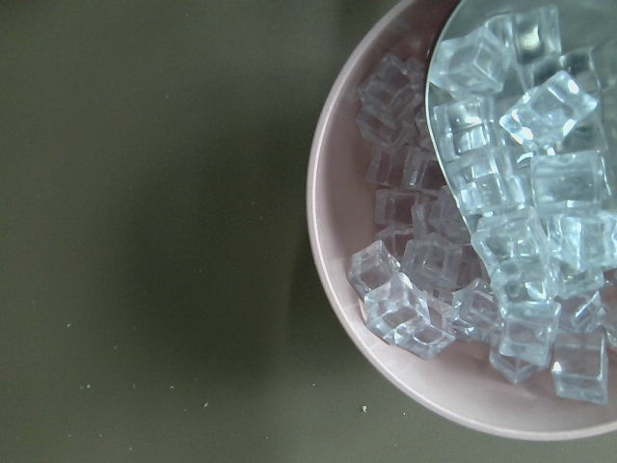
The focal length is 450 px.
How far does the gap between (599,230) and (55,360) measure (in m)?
0.30

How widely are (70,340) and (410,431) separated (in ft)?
0.72

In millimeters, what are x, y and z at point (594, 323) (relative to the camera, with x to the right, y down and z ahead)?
(134, 44, 209)

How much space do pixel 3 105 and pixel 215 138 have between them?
0.13m

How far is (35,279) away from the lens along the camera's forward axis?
0.28 m

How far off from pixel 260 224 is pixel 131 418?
0.15m

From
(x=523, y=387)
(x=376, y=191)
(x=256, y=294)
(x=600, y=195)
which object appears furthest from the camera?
(x=256, y=294)

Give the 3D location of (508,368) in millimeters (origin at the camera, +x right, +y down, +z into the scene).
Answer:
(99, 69, 222)

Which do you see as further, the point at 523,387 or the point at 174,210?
the point at 174,210

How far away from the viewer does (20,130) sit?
27.3cm

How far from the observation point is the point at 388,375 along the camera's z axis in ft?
0.59

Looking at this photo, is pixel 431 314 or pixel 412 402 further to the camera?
pixel 412 402

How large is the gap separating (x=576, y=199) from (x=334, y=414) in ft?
0.61

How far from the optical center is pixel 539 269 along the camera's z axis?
19.4 cm

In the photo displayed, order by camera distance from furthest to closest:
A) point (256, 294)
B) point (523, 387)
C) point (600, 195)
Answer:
point (256, 294), point (523, 387), point (600, 195)

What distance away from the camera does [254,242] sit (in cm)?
27.8

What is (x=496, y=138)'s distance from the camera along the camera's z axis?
18.9 cm

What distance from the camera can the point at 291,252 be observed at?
0.28 m

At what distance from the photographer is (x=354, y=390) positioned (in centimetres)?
28.1

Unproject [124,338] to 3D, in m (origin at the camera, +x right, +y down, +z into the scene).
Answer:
(-0.115, 0.067, 0.277)

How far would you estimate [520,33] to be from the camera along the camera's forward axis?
7.24 inches

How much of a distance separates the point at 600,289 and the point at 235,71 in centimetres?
23.6

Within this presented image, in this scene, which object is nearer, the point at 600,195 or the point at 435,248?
the point at 600,195
